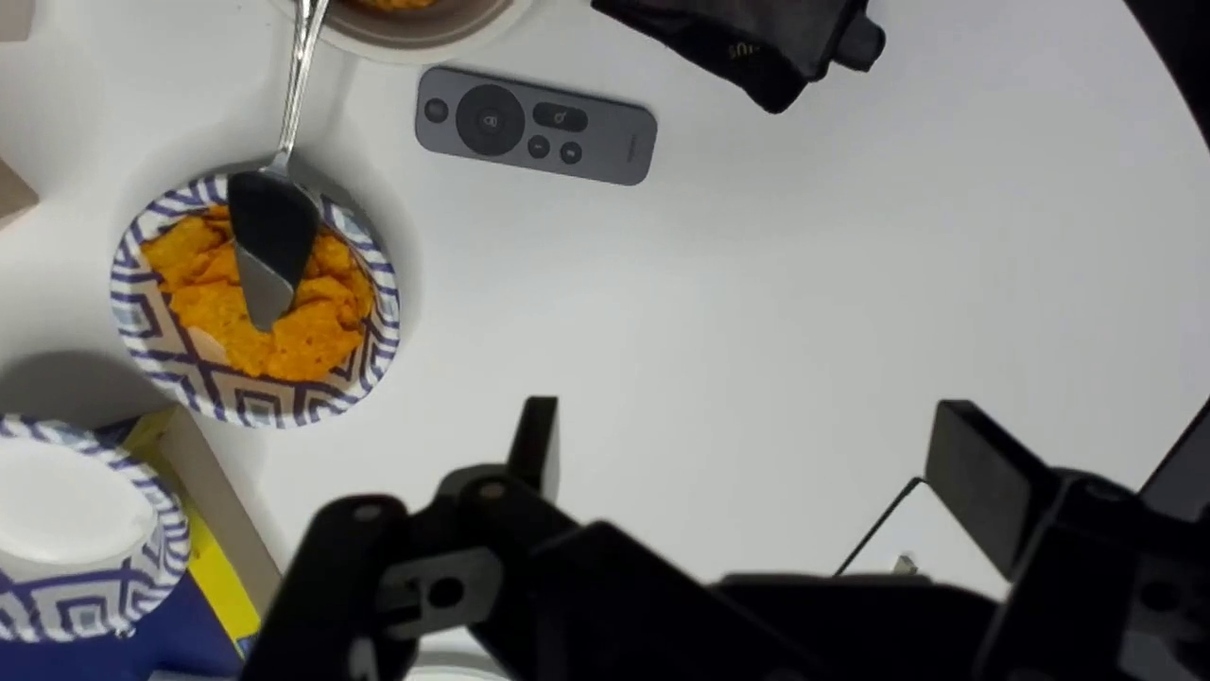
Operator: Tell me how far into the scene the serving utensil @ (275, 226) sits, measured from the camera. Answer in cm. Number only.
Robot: 36.8
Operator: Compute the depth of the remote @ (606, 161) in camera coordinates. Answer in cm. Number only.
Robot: 42.3
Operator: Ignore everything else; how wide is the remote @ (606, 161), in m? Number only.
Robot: 0.048
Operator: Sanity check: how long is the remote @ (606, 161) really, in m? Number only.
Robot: 0.140
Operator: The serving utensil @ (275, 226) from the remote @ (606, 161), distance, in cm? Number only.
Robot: 19.0
